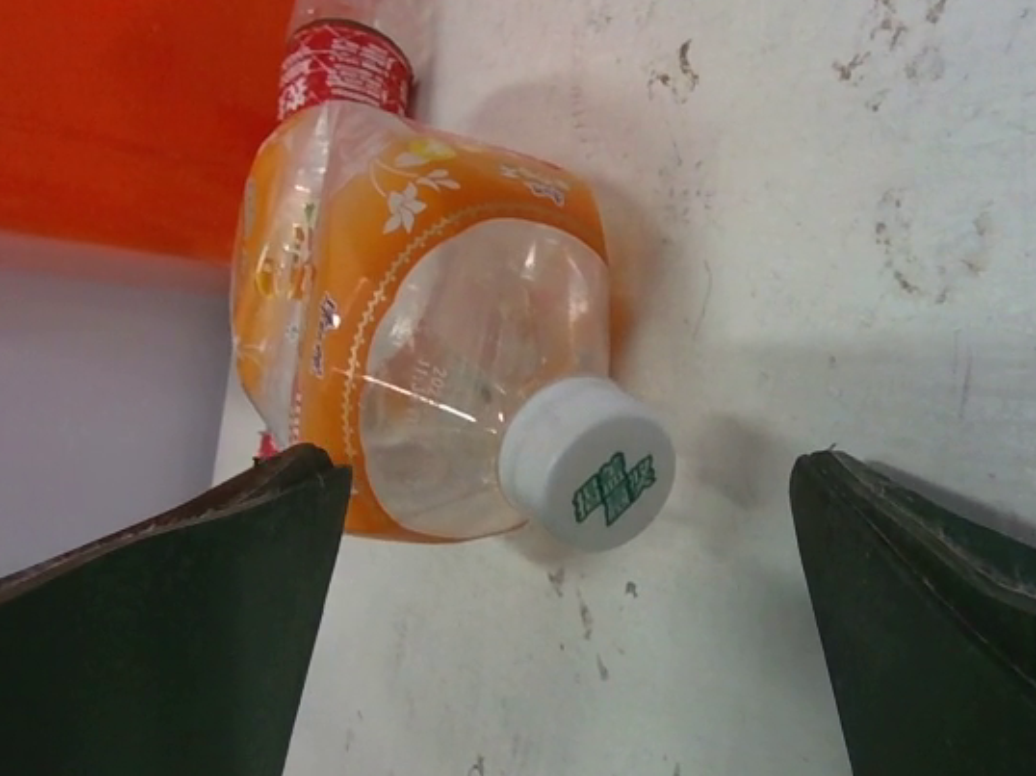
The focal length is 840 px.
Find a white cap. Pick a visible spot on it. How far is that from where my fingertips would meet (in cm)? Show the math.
Where the fingertips would meet: pixel (568, 461), depth ≈ 14.9 cm
White cap: pixel (588, 455), depth ≈ 14.7 cm
Ahead = object depth − fingertip depth = 14.7 − 14.9 = -0.2 cm
Right of the fingertips ≈ 0.4 cm
Down from the fingertips ≈ -0.1 cm
Straight-line distance = √(ahead² + right² + down²) = √((-0.2)² + 0.4² + (-0.1)²) = 0.5 cm
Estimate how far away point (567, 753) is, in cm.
21.0
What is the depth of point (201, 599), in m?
0.093
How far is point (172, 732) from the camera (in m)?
0.087
